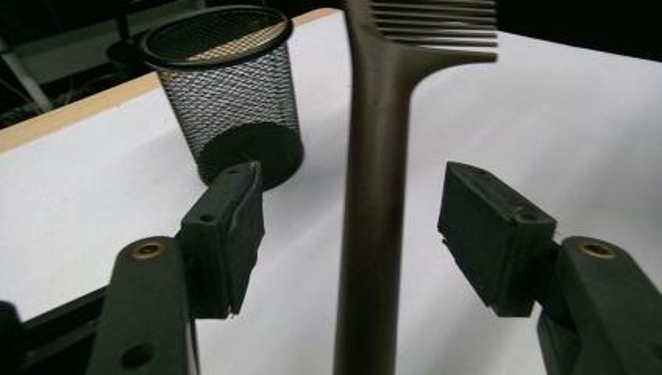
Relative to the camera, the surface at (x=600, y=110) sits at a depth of 11.3 inches.
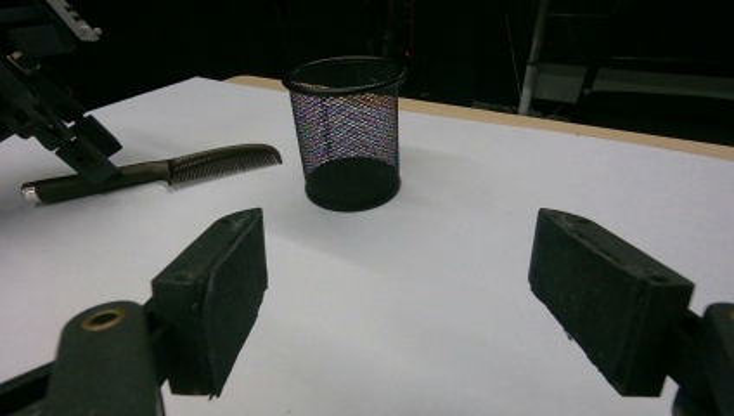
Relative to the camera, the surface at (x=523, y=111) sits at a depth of 63.8 inches.
